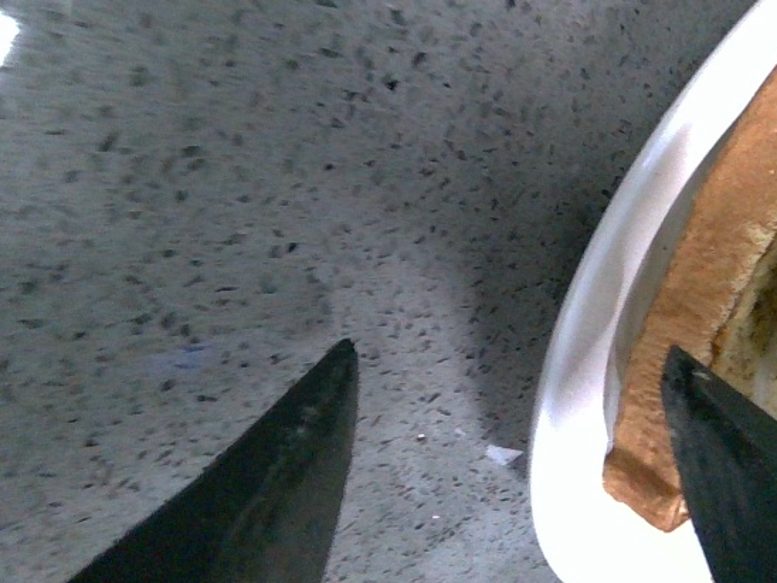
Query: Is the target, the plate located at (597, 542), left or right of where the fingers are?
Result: right
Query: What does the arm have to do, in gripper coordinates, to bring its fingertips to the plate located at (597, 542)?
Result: right by 26 mm, down by 57 mm and forward by 5 mm
